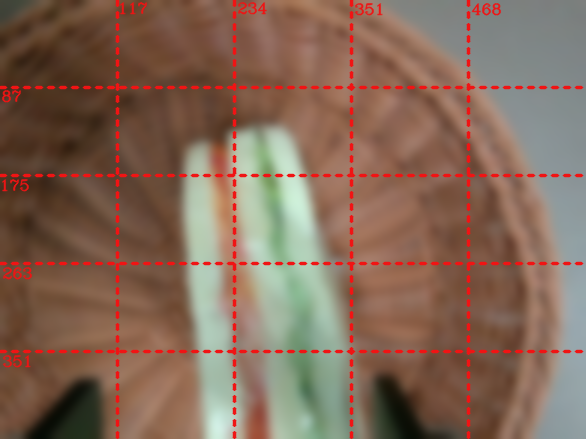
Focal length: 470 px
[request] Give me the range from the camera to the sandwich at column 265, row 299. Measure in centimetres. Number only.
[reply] 15.6
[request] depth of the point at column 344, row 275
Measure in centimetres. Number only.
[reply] 23.2
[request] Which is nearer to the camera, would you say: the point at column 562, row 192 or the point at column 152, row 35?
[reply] point at column 152, row 35
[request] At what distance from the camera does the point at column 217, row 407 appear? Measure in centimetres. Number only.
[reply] 14.9
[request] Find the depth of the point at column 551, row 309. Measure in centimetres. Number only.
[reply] 18.6
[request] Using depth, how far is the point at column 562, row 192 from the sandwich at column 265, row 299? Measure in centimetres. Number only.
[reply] 16.9
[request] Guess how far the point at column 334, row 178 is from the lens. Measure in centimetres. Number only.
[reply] 22.7
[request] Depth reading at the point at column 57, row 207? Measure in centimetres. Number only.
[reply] 24.0
